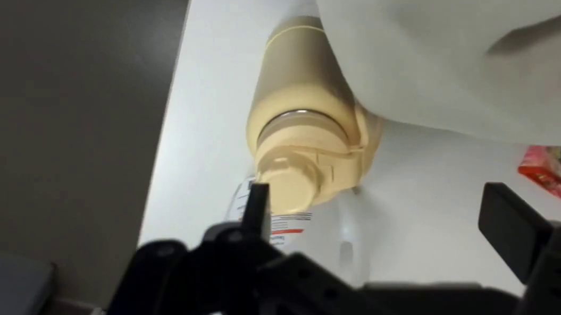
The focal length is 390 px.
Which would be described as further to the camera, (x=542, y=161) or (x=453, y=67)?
(x=542, y=161)

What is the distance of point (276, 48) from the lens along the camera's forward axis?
381mm

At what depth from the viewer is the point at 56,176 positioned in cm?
175.3

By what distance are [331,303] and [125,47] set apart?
58.29 inches

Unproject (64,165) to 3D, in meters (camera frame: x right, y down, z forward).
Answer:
(-0.918, 0.036, 1.714)

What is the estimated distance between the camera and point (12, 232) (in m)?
1.971

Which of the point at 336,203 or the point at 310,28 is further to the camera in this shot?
the point at 336,203

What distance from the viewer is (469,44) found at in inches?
7.88

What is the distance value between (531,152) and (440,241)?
0.720 ft

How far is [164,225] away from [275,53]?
389 millimetres

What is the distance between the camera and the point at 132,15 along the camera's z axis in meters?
1.329

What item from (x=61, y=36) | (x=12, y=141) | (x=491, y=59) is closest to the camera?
(x=491, y=59)

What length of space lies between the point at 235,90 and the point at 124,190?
144.7 centimetres

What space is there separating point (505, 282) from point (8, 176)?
1932mm

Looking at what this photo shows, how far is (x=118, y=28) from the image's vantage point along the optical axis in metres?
1.355

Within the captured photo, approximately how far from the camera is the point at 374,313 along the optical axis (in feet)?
0.249

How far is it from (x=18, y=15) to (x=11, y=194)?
867 mm

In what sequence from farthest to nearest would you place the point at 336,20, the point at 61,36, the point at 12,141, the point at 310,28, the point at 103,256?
the point at 103,256, the point at 12,141, the point at 61,36, the point at 310,28, the point at 336,20

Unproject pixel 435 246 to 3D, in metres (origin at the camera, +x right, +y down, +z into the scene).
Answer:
(0.258, 0.149, 0.639)

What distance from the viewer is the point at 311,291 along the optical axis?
0.085 metres

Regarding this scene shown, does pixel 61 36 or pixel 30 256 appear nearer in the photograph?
pixel 61 36

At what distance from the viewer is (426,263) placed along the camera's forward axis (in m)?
0.662

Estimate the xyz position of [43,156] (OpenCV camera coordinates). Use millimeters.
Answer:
(-989, -5, 1692)
